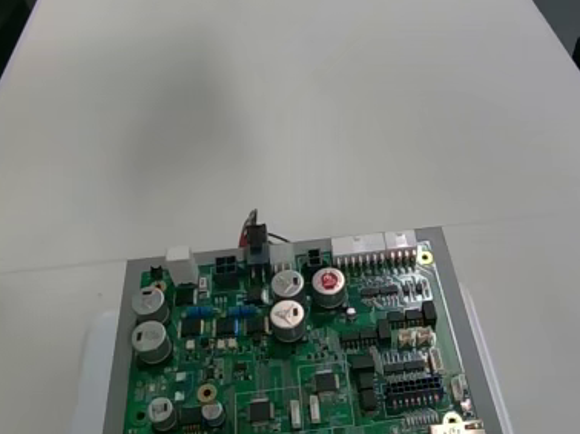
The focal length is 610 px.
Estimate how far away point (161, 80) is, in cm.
74.0
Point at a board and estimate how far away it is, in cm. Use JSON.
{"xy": [378, 387], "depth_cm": 30.4}
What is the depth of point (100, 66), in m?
0.767
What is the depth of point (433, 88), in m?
0.714
